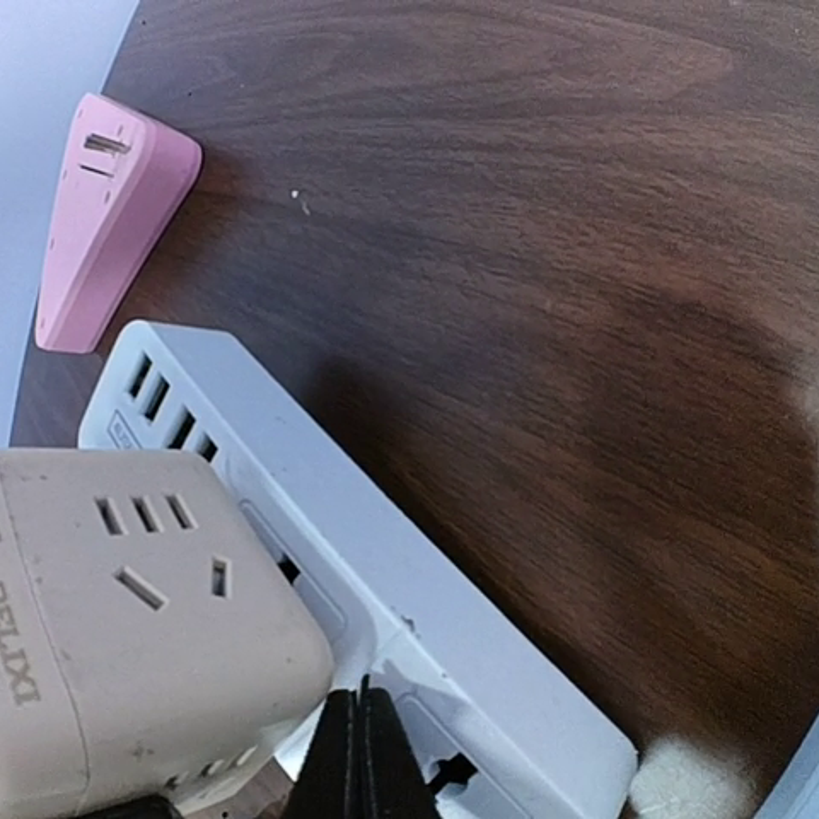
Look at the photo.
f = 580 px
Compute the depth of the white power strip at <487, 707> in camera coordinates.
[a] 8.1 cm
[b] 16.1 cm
a
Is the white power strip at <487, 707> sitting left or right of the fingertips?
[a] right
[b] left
a
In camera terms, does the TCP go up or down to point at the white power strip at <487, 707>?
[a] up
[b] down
a
